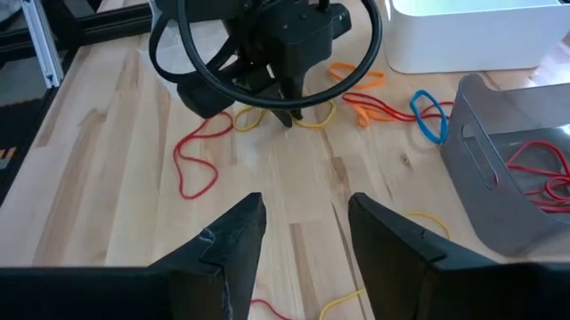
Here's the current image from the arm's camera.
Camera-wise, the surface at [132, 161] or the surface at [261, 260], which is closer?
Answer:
It's the surface at [261, 260].
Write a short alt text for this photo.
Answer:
A robot gripper's view of a wooden table with colorful cords, two bins and another robot gripper.
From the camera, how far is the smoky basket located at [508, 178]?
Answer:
The camera is 18.8 cm from the smoky basket located at [508, 178].
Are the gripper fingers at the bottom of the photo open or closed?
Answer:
They are open, with a gap between them.
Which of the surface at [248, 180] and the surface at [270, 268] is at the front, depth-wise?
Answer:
The surface at [270, 268] sits closer.
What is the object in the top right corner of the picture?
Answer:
It is a white plastic bin or tub.
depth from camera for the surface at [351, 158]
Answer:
Close to 30.3 cm.
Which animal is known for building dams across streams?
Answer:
The beaver
